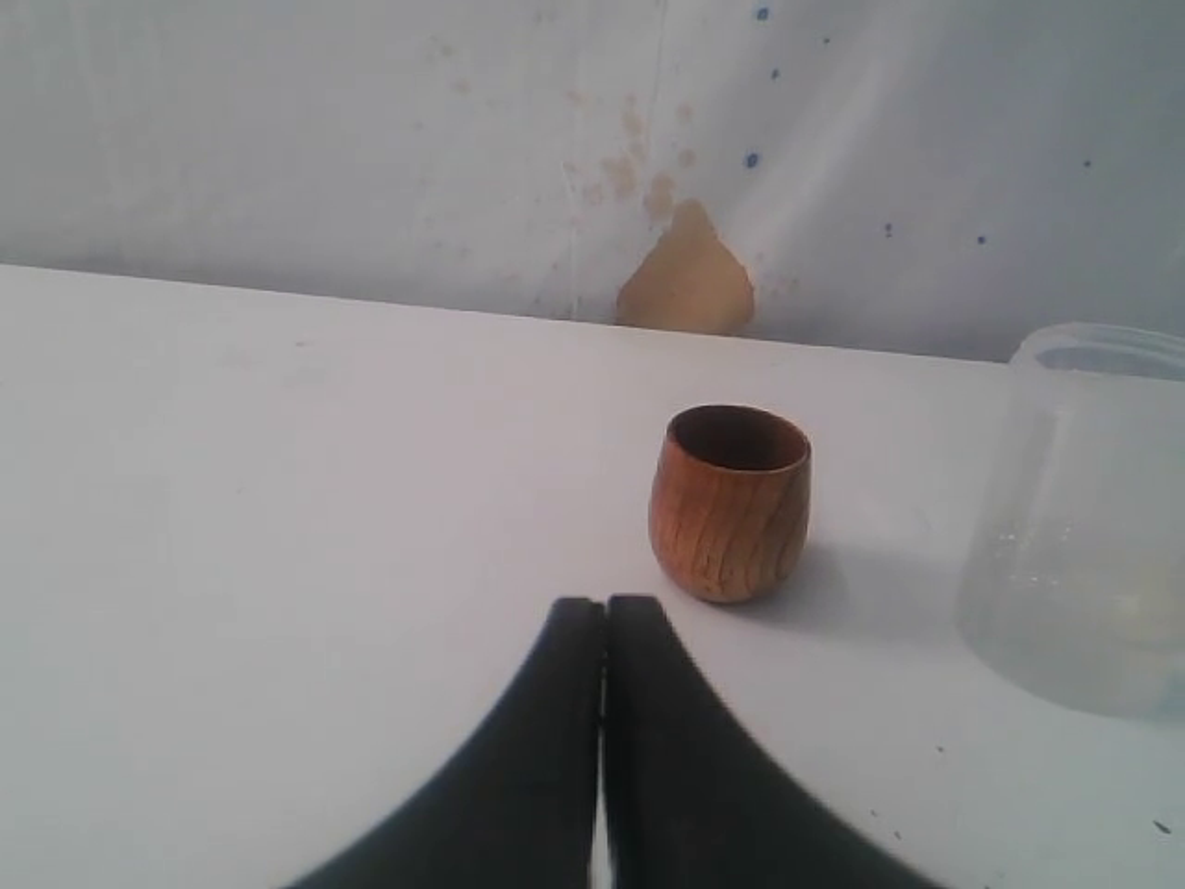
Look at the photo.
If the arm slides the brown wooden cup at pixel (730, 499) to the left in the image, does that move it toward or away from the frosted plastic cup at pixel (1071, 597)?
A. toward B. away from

B.

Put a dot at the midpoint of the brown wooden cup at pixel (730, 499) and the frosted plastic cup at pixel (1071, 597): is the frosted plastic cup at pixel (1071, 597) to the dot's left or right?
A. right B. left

A.

